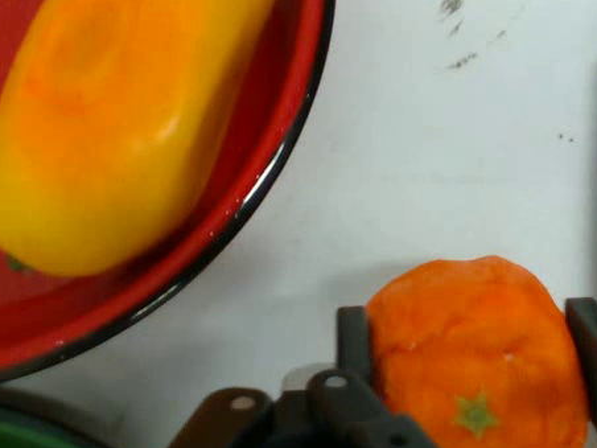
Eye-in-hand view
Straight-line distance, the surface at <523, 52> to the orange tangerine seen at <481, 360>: 128 mm.
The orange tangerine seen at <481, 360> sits 163 mm from the camera.
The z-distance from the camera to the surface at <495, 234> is 245 mm.
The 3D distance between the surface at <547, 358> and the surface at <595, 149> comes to 106 mm.
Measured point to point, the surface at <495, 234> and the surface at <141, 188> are 108 mm apart.
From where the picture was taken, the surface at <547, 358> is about 164 mm away.
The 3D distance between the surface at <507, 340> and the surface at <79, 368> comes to 140 mm.
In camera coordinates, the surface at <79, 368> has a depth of 249 mm.
